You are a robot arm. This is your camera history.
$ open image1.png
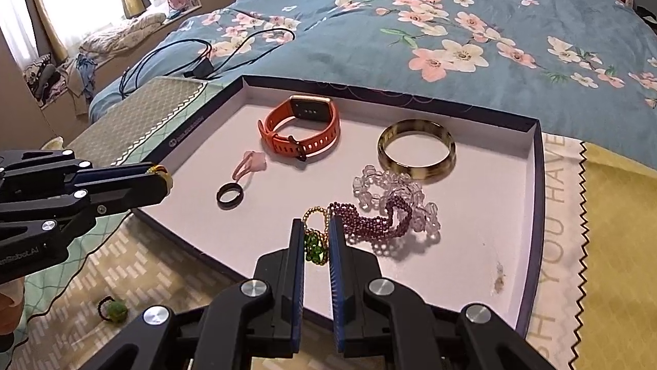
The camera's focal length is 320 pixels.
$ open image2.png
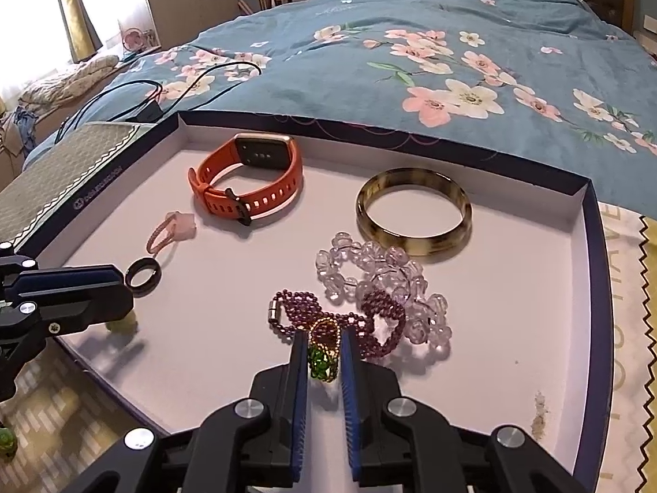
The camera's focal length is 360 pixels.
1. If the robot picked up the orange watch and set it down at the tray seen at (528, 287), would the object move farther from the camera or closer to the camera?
Closer
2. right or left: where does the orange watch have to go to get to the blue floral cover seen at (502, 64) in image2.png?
Right
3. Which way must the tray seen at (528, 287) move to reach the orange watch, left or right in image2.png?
Left
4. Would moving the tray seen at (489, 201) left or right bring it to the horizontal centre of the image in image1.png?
Left
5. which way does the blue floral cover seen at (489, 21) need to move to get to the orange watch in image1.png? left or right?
Left
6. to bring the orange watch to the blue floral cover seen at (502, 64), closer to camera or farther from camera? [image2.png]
Farther
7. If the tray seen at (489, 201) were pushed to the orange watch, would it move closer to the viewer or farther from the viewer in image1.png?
Farther
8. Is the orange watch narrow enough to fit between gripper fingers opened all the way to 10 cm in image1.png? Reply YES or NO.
YES
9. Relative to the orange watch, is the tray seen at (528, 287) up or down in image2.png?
Down
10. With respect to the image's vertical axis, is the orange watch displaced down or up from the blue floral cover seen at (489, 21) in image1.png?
Down
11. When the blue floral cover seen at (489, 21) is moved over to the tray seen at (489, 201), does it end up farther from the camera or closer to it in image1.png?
Closer
